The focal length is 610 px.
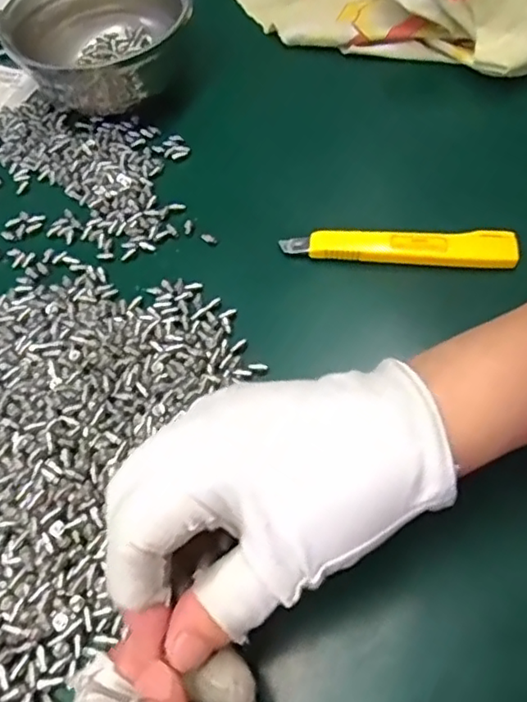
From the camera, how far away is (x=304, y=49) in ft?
1.484

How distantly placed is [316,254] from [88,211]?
149 mm

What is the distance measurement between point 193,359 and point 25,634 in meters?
0.138

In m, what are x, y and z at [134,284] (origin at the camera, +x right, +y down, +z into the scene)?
(-0.075, -0.039, 0.354)

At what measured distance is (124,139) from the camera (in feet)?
1.352

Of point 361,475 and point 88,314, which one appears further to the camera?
point 88,314

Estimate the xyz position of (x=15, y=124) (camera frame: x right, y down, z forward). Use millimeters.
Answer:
(-178, -163, 427)

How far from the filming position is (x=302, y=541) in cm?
20.3

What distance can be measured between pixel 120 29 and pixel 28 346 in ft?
0.870

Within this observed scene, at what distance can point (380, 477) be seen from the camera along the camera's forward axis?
0.206 m

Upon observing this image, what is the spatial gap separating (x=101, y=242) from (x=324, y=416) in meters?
0.215

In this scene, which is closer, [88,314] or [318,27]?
[88,314]

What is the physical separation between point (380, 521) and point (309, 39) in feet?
1.238

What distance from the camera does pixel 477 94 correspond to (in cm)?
43.0

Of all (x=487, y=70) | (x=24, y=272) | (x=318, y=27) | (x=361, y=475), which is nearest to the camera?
(x=361, y=475)

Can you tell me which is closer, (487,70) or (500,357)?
(500,357)

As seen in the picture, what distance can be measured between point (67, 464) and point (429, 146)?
0.366 metres

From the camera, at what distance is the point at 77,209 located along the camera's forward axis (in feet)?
1.265

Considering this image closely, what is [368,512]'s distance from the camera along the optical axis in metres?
0.206

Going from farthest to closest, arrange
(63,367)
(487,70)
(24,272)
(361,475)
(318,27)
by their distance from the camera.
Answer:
(318,27)
(487,70)
(24,272)
(63,367)
(361,475)

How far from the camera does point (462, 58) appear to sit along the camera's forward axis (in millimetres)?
414

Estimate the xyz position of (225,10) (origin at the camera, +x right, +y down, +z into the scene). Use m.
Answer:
(-0.032, -0.285, 0.490)

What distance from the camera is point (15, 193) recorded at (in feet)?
1.305
